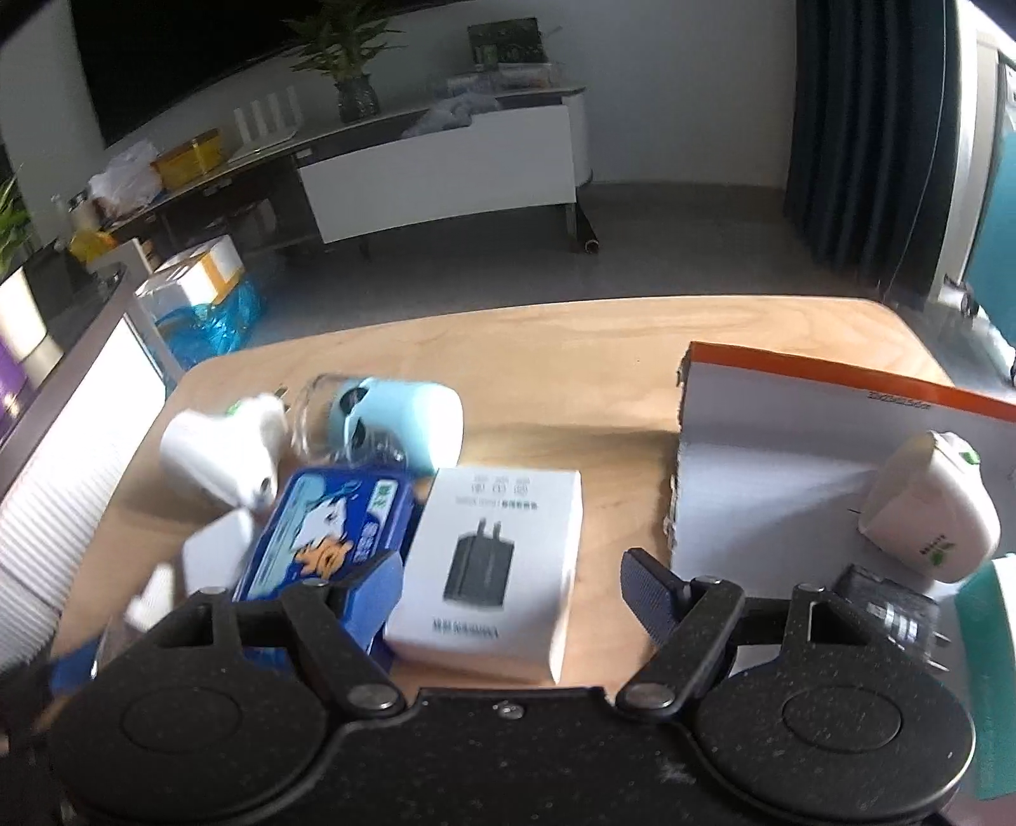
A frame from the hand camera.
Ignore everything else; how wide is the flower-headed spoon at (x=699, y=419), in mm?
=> No flower-headed spoon in this image.
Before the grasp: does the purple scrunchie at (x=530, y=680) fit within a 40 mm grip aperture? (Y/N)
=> Purple scrunchie not found.
